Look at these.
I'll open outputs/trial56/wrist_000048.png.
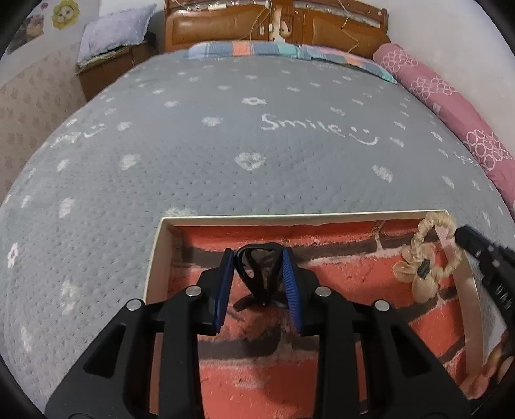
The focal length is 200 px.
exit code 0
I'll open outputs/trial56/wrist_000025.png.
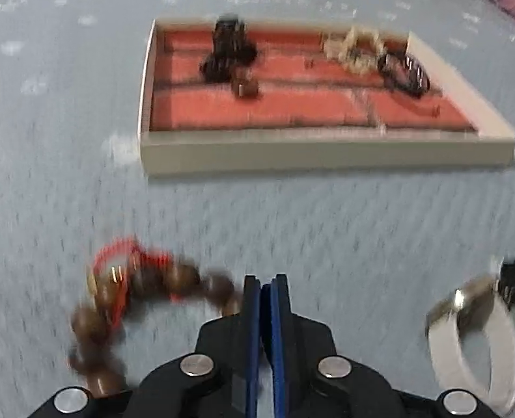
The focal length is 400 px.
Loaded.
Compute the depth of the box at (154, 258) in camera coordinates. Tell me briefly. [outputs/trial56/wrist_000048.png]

13.4 cm, roughly.

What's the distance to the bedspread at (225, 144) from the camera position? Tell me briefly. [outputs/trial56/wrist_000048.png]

About 28.3 cm from the camera.

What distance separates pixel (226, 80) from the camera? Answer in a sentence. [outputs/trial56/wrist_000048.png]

Its depth is about 50.7 cm.

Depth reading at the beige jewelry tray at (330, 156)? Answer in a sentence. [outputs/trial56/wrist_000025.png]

Its depth is about 28.9 cm.

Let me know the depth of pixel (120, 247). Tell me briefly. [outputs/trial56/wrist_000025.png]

22.5 cm or so.

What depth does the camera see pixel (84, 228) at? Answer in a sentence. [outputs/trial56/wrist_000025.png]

Its depth is about 23.7 cm.

